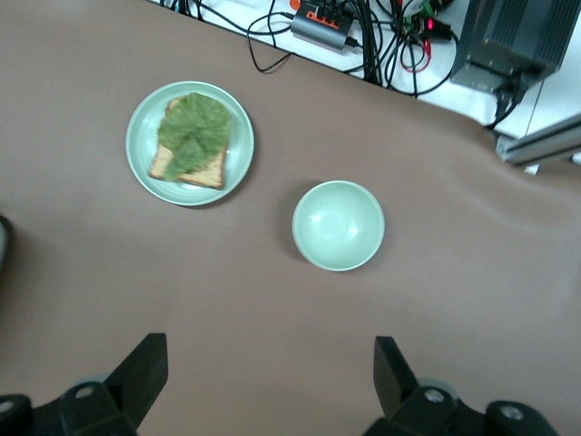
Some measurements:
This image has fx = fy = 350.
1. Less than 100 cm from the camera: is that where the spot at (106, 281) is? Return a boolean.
true
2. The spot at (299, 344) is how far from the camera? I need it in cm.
57.0 cm
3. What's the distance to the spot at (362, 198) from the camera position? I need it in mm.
546 mm
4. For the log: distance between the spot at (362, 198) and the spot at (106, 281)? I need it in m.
0.429 m
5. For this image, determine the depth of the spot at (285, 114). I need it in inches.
23.2 in
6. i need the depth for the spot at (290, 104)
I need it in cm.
58.9 cm
